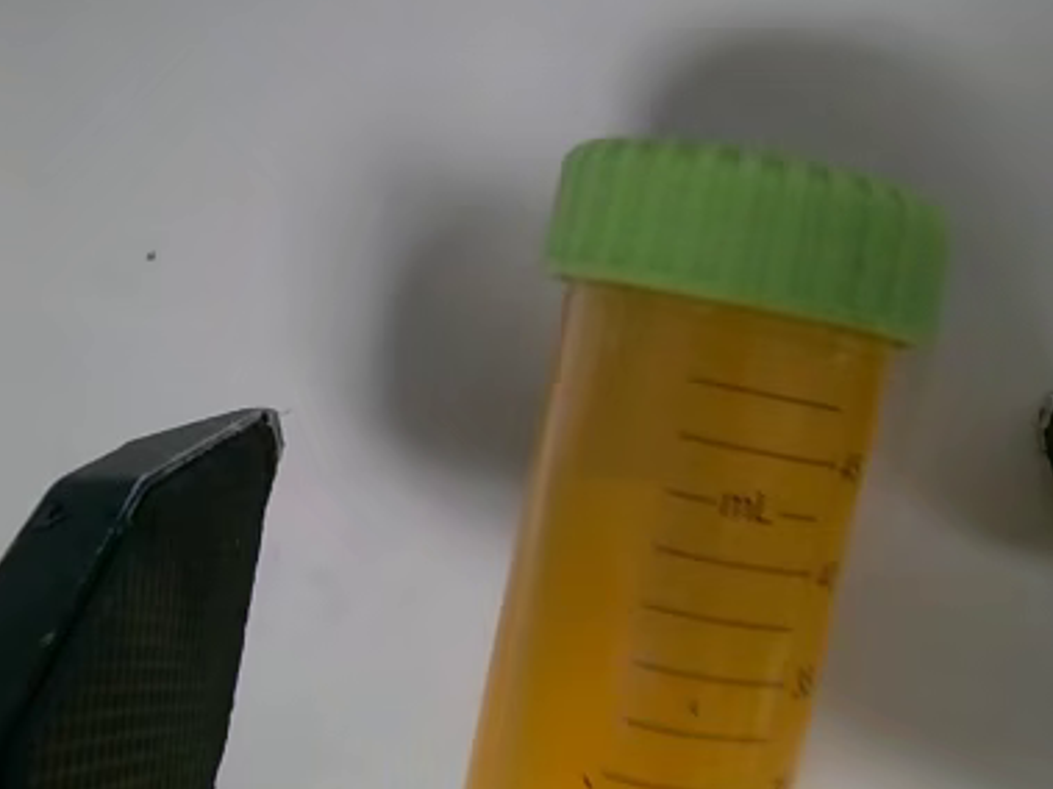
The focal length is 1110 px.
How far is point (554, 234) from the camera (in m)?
0.100
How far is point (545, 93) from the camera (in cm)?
12.1
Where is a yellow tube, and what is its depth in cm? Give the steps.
Pixel: (684, 590)
Edge pixels: (513, 566), (828, 619)
Apparent span = sqrt((828 - 513)^2 + (619 - 566)^2) = 319 px
Physical span ≈ 2.8 cm
Distance = focal length * physical span / apparent span = 1110 * 2.8 / 319 = 9.7 cm
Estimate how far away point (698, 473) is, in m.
0.091
